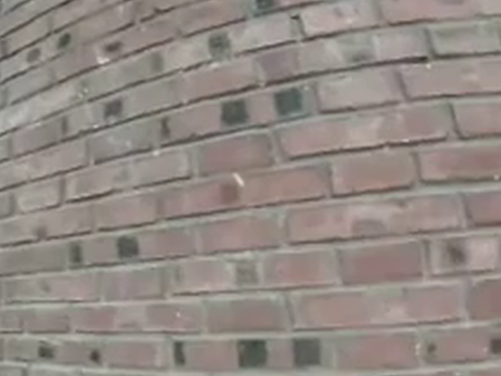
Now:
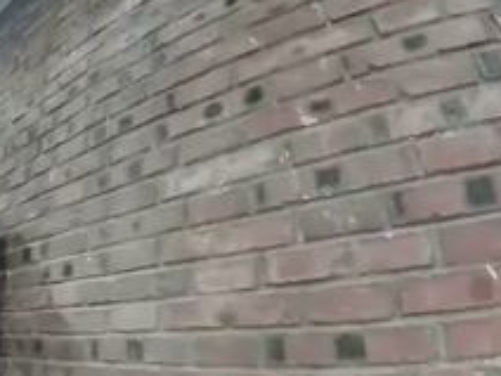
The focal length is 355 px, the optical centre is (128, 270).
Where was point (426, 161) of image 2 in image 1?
[190, 90]
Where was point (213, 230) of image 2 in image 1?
[30, 159]
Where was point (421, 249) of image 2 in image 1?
[180, 164]
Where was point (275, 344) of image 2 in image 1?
[75, 249]
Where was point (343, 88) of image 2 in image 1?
[132, 31]
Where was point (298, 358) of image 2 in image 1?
[92, 259]
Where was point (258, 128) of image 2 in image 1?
[65, 69]
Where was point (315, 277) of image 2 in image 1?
[100, 192]
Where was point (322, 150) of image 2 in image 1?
[110, 85]
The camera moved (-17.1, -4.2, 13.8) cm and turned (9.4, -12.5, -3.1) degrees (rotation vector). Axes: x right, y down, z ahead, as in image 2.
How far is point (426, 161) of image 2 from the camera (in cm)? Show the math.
Match in image 1: (190, 90)
Lens distortion: too large to triangulate
Depth ~ 38.0 cm
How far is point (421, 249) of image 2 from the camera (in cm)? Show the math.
Match in image 1: (180, 164)
Lens distortion: too large to triangulate
Depth ~ 37.9 cm
